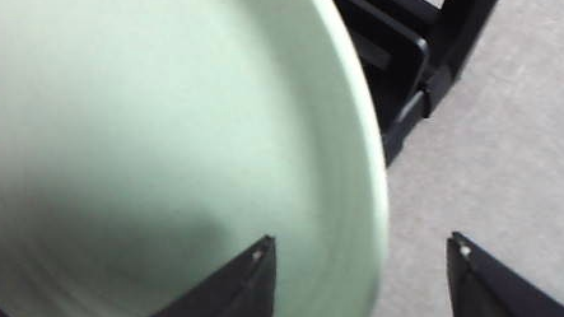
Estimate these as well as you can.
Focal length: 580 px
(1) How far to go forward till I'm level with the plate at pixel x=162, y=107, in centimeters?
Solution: 4.0
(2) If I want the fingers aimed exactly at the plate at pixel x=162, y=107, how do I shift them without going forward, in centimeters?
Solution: 5.6 left; 2.3 up
